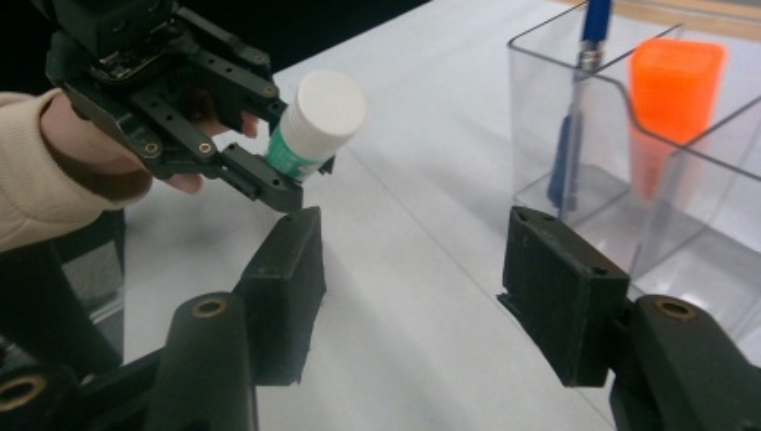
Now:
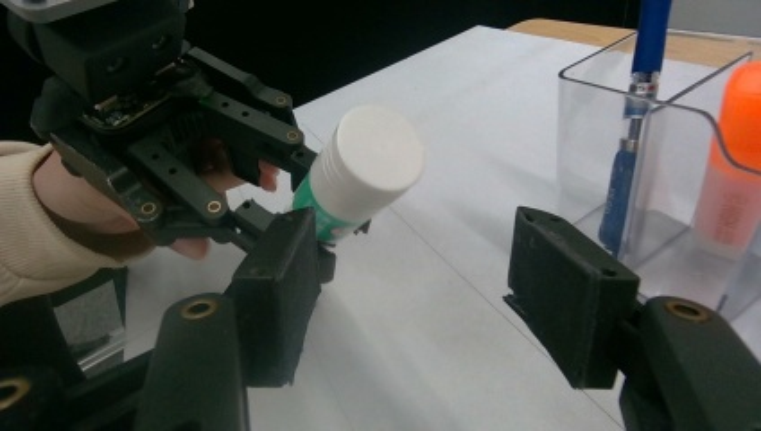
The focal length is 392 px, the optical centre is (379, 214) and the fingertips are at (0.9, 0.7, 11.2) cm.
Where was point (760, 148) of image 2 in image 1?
[663, 116]
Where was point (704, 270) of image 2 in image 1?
[637, 225]
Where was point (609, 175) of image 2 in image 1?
[557, 137]
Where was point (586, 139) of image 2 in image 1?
[535, 103]
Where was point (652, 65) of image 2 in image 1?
[599, 33]
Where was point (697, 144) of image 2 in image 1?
[619, 111]
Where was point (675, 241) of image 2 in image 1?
[619, 200]
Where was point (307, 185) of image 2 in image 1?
[279, 132]
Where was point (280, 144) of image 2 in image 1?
[259, 97]
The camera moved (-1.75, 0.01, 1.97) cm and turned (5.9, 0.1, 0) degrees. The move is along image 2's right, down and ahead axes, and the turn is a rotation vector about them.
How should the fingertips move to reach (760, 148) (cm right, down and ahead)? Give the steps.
Match in image 1: (663, 116)
Lens distortion: small
Without the rotation = (663, 116) rotated by (-5.9, -0.1, 0) degrees = (656, 158)
Parallax in x = 656 − 760 = -104 px
Pixels from centre = 656 − 379 = 277 px
Depth = (focal length × move right − pixels from centre × move ahead) / parallax = (392 × (-1.75) − 277 × 1.97) / (-104) = (-686 − 545.69) / (-104) = -1231.69 / (-104) = 11.8 cm
Right of the camera = (x − centre x) × depth / focal length = (760 − 379) × 11.8 / 392 = 11.5 cm
Down from the camera = (y − centre y) × depth / focal length = (148 − 214) × 11.8 / 392 = -2.0 cm
From the fingertips = (right, down, depth) − fingertips = (11.5, -2.0, 11.8) − (0.9, 0.7, 11.2) = (10.6, -2.7, 0.6) cm
Between the fingers? no
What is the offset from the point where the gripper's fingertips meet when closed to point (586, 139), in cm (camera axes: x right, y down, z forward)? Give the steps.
Match in image 1: (535, 103)
Lens distortion: small
Without the rotation = (535, 103) rotated by (-5.9, -0.1, 0) degrees = (531, 146)
Parallax in x = 531 − 586 = -55 px
Pixels from centre = 531 − 379 = 152 px
Depth = (focal length × move right − pixels from centre × move ahead) / parallax = (392 × (-1.75) − 152 × 1.97) / (-55) = (-686 − 299.44) / (-55) = -985.44 / (-55) = 17.9 cm
Right of the camera = (x − centre x) × depth / focal length = (586 − 379) × 17.9 / 392 = 9.5 cm
Down from the camera = (y − centre y) × depth / focal length = (139 − 214) × 17.9 / 392 = -3.4 cm
From the fingertips = (right, down, depth) − fingertips = (9.5, -3.4, 17.9) − (0.9, 0.7, 11.2) = (8.6, -4.1, 6.7) cm
Between the fingers? no
